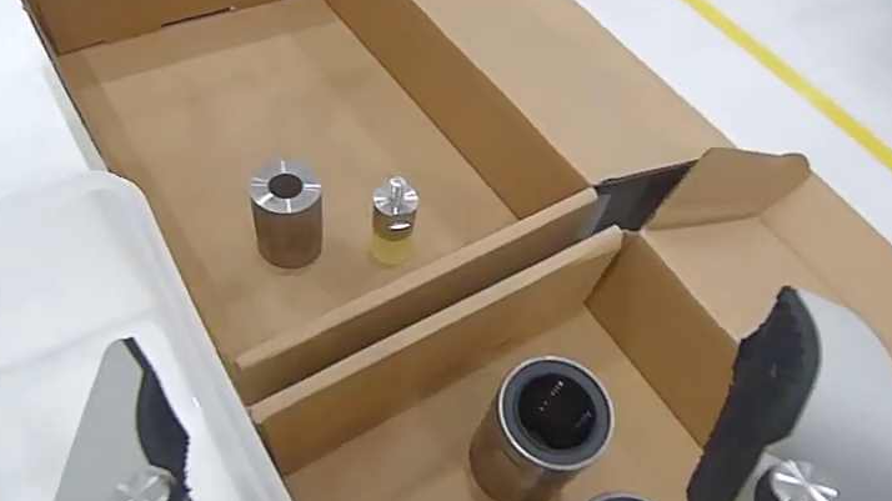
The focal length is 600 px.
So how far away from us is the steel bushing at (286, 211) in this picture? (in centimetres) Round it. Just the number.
31
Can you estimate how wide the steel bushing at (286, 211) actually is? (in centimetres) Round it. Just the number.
4
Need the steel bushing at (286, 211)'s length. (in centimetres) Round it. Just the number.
6
